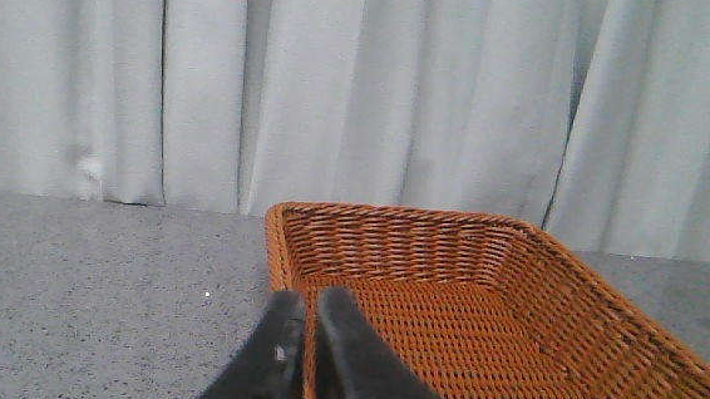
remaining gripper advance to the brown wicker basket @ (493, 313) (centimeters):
33.0
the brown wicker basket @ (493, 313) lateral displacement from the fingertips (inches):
right: 6.0
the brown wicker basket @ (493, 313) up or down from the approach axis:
down
